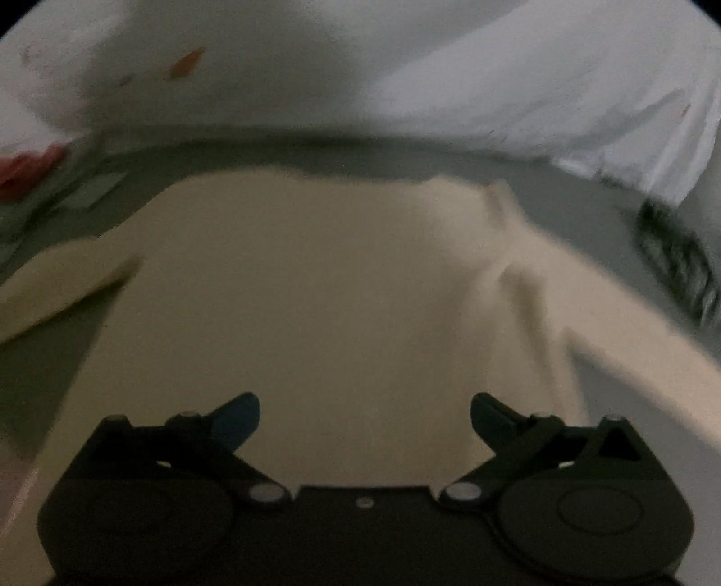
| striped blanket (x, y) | Not in the image |
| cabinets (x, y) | No cabinets in view |
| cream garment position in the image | (315, 280) |
